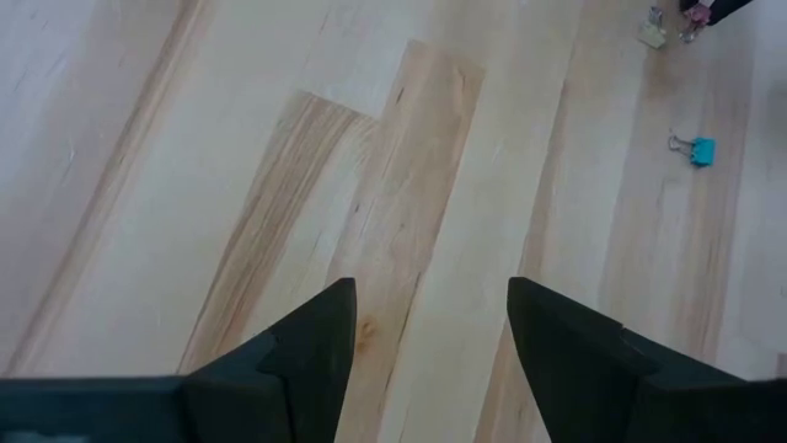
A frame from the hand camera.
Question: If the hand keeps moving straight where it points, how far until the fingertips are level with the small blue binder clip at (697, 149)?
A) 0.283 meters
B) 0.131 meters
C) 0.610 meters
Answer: B)

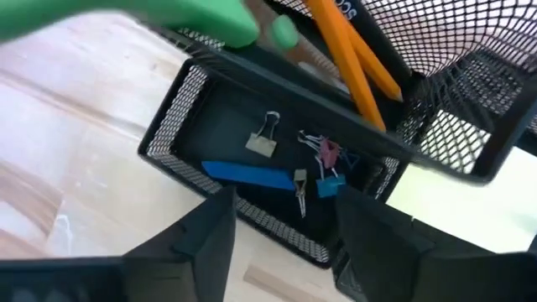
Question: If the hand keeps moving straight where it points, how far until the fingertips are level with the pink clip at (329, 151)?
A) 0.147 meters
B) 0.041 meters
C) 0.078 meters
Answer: B)

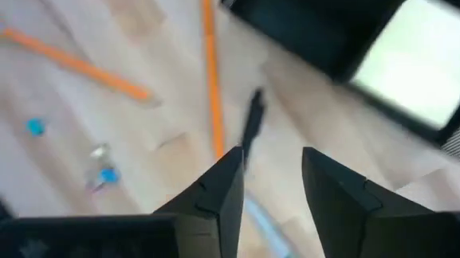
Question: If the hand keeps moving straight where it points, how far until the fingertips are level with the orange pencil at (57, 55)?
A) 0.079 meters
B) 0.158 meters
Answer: B)

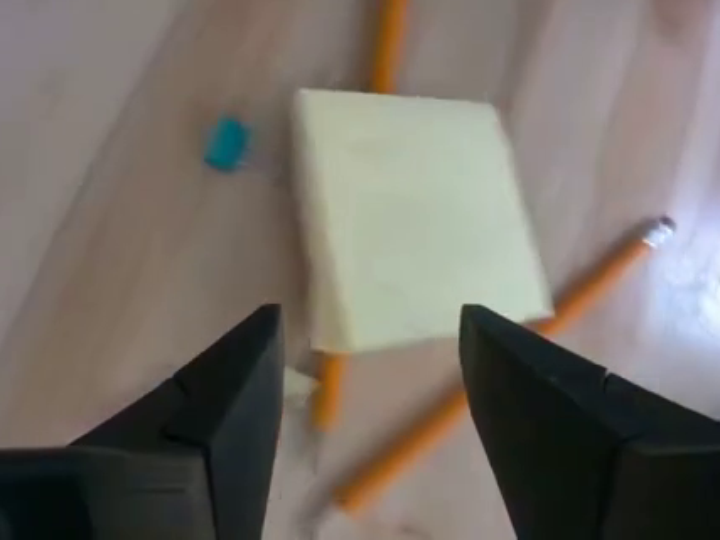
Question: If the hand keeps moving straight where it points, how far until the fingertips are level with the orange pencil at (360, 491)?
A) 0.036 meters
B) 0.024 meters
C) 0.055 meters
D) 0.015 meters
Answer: A)

